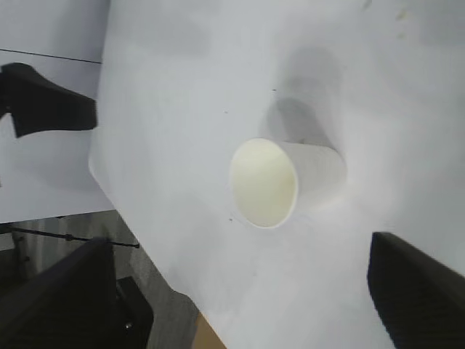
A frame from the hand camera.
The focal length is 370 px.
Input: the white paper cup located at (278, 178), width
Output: around 6.2 cm
